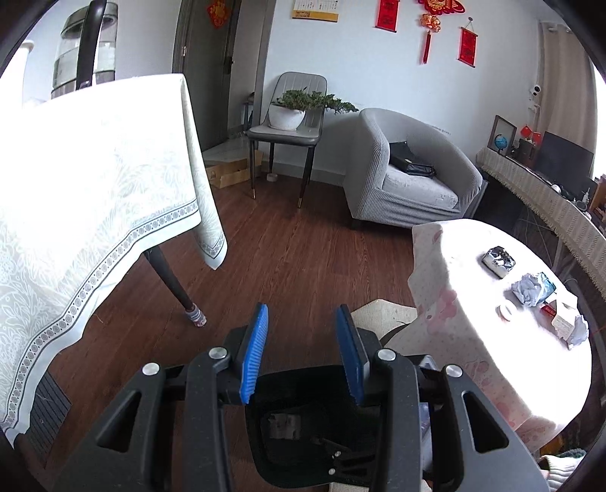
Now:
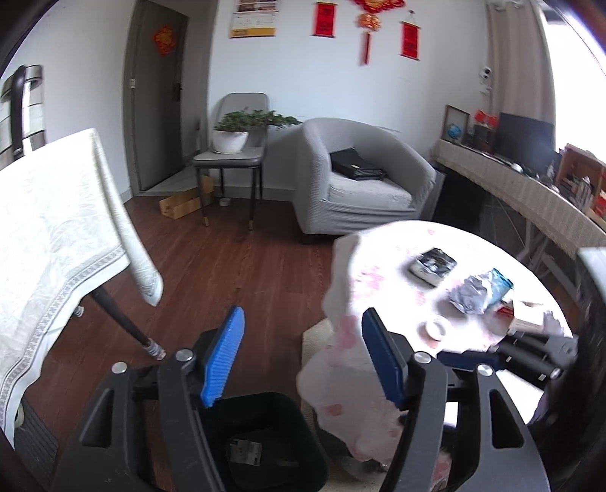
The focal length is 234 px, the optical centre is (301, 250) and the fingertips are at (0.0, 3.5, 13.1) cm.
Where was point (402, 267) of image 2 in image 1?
[478, 258]
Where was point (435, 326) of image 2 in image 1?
[505, 309]
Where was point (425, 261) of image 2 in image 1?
[494, 255]
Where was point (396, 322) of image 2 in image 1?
[477, 301]
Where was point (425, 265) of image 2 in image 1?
[495, 258]
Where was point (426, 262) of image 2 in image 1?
[495, 256]
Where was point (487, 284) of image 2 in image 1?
[540, 282]
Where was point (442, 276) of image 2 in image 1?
[508, 270]
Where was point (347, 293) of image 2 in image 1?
[444, 272]
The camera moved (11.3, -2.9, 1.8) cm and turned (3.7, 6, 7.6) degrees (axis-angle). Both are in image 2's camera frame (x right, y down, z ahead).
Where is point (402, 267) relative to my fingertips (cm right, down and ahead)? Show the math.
In image 1: (478, 258)
Lens distortion: too large to triangulate
Depth ≈ 32.3 cm
Right of the camera ≈ 15.0 cm
Down from the camera ≈ 2.5 cm
From the fingertips = (right, down, depth) - fingertips = (15.0, 2.5, 32.3) - (0.0, 3.5, 13.1) = (15.0, -1.0, 19.2) cm
Between the fingers? no
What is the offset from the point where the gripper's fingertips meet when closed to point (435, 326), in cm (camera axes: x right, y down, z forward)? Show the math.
In image 1: (505, 309)
Lens distortion: too large to triangulate
Depth ≈ 23.3 cm
Right of the camera ≈ 15.9 cm
Down from the camera ≈ 8.9 cm
From the fingertips = (right, down, depth) - fingertips = (15.9, 8.9, 23.3) - (0.0, 3.5, 13.1) = (15.9, 5.4, 10.2) cm
Between the fingers? no
